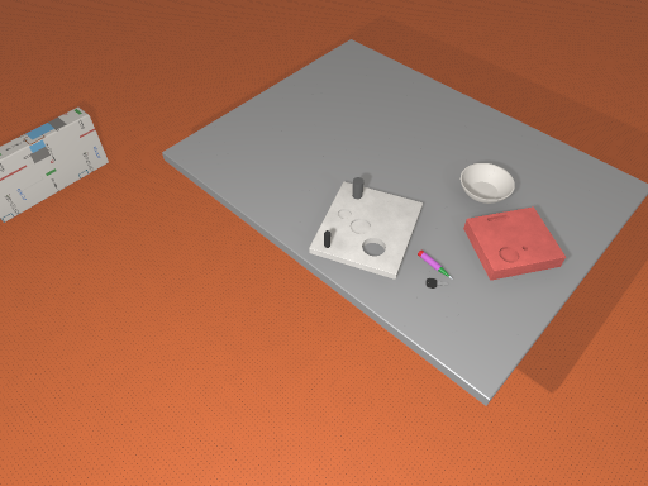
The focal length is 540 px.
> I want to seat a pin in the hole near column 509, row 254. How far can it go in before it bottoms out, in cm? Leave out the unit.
0.9
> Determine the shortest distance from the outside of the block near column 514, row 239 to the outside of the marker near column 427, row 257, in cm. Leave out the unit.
7.8
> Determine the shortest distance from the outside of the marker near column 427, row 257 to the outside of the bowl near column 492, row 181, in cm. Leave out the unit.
18.7
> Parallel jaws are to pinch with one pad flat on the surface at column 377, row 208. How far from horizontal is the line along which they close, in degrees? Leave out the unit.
90
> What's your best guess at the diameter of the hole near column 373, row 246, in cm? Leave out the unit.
5.1
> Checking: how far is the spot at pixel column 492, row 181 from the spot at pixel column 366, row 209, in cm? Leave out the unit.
32.5
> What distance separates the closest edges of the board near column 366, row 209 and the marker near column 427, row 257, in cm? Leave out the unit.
2.6
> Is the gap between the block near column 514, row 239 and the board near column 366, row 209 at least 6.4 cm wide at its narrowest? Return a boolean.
True
